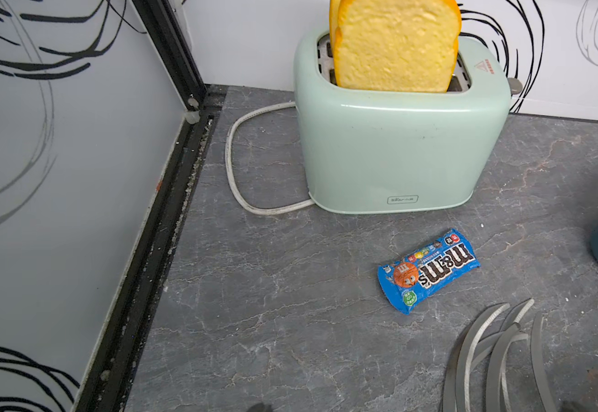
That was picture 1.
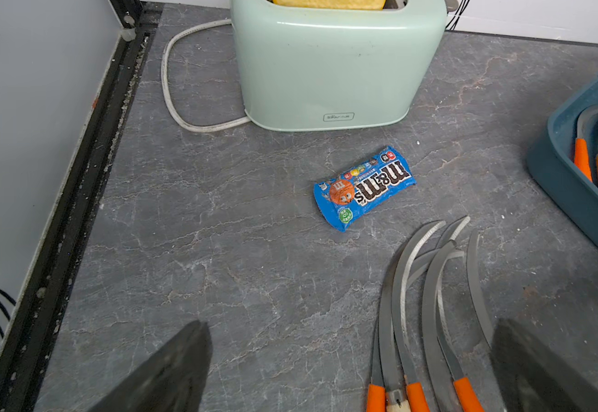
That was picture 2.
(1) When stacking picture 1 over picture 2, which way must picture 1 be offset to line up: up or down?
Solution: up
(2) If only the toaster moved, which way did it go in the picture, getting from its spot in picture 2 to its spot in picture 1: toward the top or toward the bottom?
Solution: toward the bottom
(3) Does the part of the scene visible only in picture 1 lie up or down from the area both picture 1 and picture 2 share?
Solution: up
